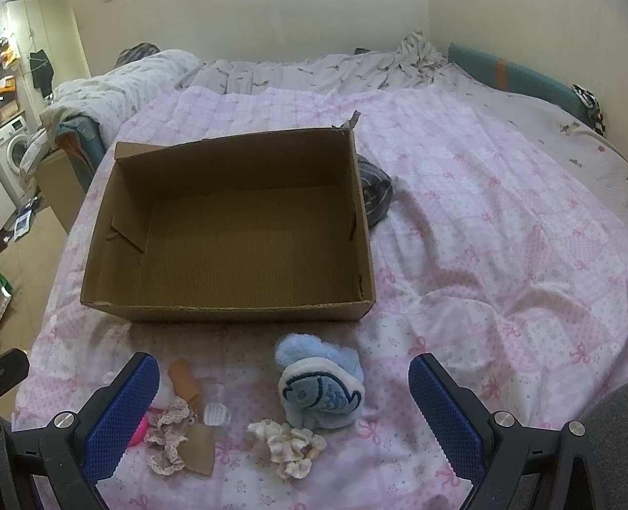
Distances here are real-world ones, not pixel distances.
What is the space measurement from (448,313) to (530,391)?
0.120 m

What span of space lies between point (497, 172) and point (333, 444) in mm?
523

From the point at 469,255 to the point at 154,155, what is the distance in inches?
15.92

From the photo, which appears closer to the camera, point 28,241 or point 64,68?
point 28,241

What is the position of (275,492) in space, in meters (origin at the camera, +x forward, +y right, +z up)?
(0.178, -0.025, -0.183)

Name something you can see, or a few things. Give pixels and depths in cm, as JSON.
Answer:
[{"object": "cream scrunchie", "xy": [289, 443], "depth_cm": 19.2}, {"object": "blue fish plush", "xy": [320, 389], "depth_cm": 19.8}, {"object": "beige frilly scrunchie", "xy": [169, 433], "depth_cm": 20.3}, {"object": "brown tube", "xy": [186, 379], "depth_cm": 25.1}, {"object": "dark bundled garment", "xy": [374, 188], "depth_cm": 40.2}]

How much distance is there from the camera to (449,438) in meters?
0.072

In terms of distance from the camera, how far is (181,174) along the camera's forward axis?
0.345 meters

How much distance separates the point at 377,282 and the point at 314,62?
1.317 m

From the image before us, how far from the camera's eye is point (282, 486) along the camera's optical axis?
182 mm

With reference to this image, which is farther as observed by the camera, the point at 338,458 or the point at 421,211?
the point at 421,211

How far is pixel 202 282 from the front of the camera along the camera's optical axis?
0.342m

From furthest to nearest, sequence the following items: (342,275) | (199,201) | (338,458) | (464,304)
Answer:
(199,201)
(342,275)
(464,304)
(338,458)

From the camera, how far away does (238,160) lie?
0.334 meters

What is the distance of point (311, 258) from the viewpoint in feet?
1.158

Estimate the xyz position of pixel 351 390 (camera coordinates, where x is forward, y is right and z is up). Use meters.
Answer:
(0.205, 0.029, -0.099)

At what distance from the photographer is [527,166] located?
53.5 cm

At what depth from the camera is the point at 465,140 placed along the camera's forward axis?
0.605m
